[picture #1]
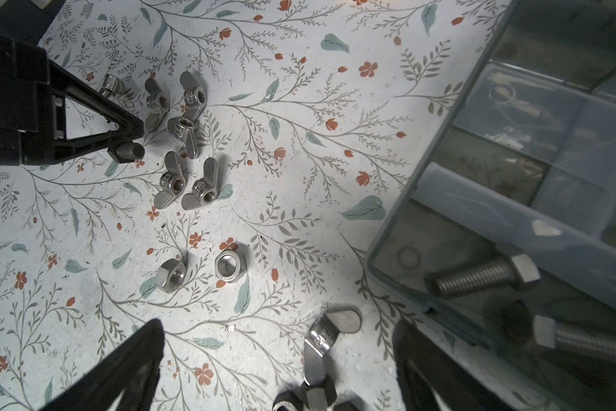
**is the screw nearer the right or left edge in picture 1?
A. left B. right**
B. right

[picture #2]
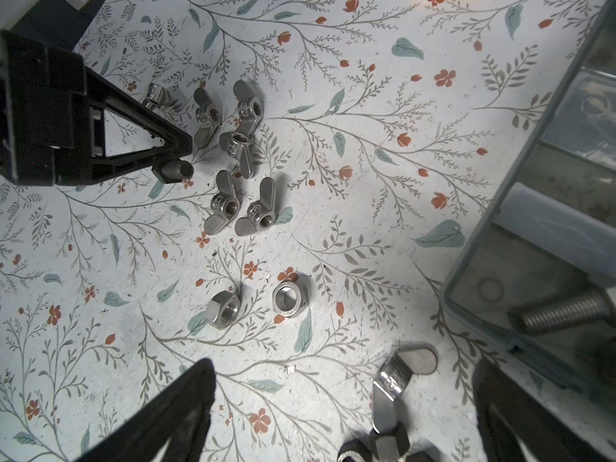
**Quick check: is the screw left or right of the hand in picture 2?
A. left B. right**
B. right

